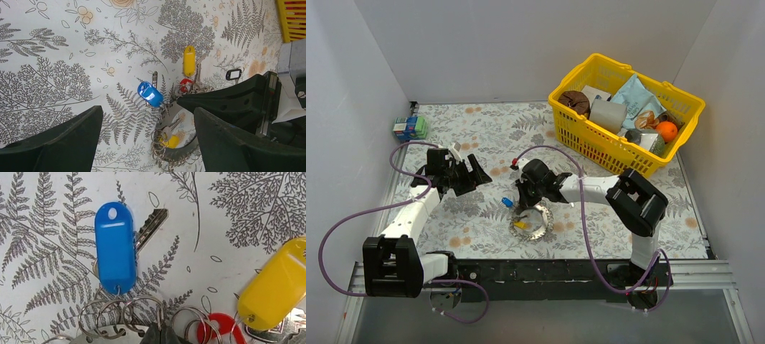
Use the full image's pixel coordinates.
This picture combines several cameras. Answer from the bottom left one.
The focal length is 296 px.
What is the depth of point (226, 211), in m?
0.140
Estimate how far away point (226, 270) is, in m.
0.145
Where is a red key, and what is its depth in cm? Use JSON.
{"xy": [225, 335], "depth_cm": 15.0}
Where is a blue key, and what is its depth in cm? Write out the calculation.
Location: (115, 247)
Opposite edges: (113, 202), (119, 295)
Apparent span = sqrt((119 - 113)**2 + (295 - 202)**2) = 93 px
Physical span ~ 4.9 cm
Depth = focal length * physical span / apparent span = 296 * 4.9 / 93 = 15.6 cm
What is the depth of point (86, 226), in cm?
16.4
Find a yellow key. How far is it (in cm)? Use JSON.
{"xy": [283, 283], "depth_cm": 13.3}
